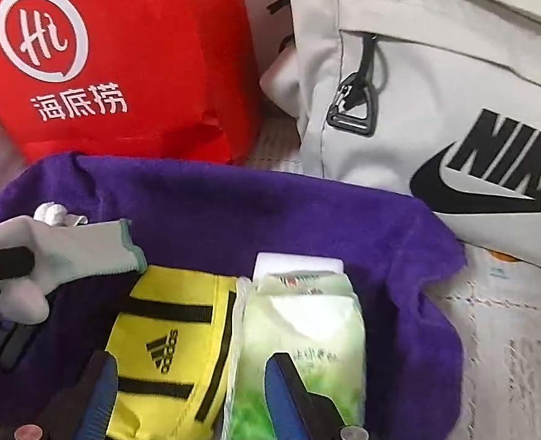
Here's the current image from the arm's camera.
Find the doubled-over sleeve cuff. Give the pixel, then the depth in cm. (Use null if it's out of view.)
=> null
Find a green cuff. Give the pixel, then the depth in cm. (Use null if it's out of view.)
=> (85, 245), 21.6 centimetres
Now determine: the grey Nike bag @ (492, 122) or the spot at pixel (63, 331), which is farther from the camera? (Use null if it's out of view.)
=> the spot at pixel (63, 331)
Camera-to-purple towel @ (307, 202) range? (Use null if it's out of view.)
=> 25.7 centimetres
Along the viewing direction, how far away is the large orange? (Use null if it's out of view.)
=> null
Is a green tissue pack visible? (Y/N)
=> Y
